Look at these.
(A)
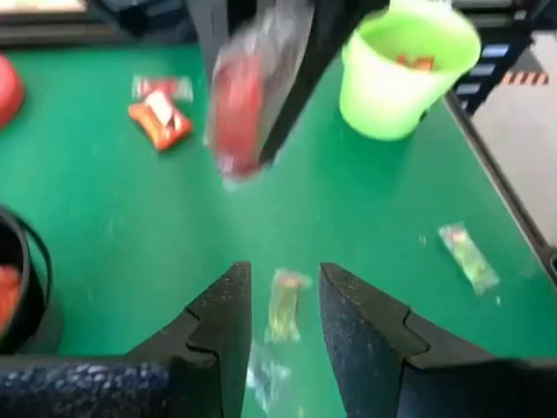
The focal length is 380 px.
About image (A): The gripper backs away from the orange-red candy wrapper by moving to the right.
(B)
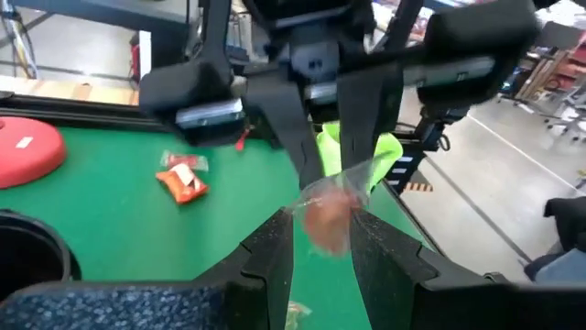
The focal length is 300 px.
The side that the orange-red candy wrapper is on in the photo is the left.
